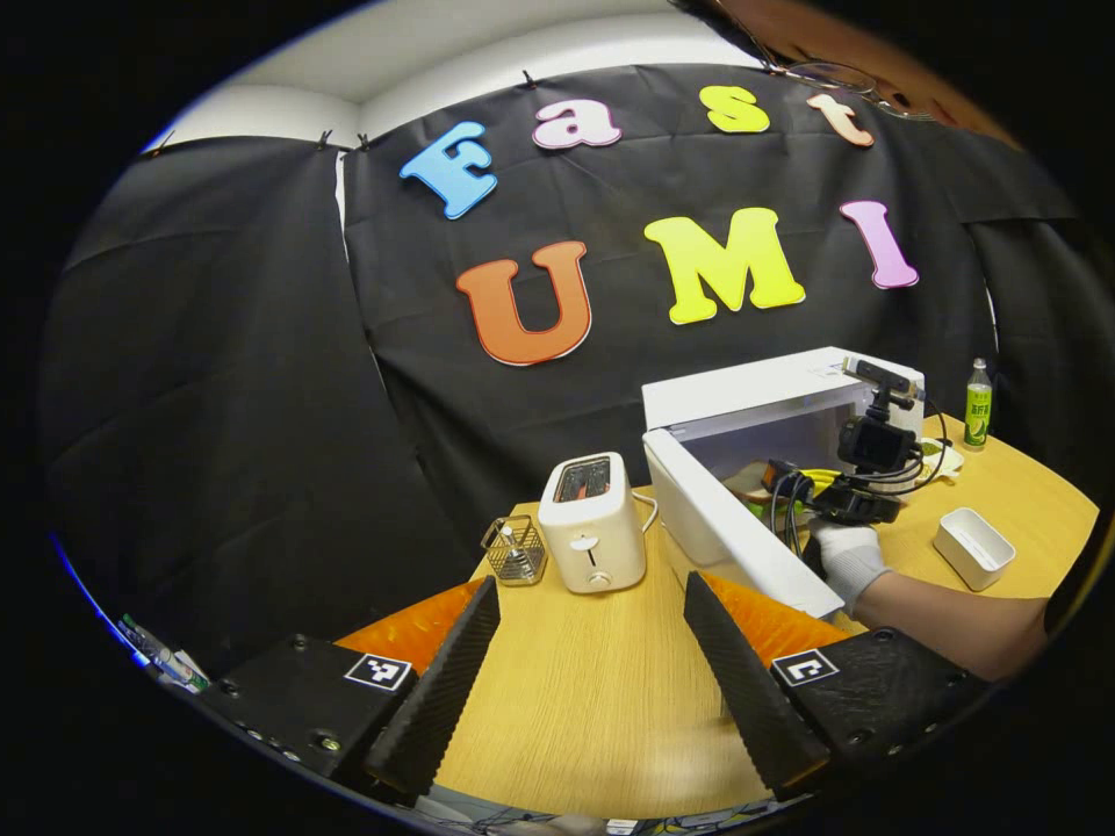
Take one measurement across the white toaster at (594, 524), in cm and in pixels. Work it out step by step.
Real size ≈ 12.1 cm
Edges: (545, 536), (636, 514)
Size in the image = √((636 − 545)² + (536 − 514)²) = 94 px
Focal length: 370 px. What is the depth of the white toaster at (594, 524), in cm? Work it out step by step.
Depth = focal length × real size / size in the image = 370 × 12.1 / 94 = 47.6 cm
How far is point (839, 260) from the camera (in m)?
0.717
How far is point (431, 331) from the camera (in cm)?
78.4
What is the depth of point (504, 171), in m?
0.699
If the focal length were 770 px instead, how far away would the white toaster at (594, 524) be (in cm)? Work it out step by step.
Depth = focal length × real size / size in the image = 770 × 12.1 / 94 = 99.1 cm
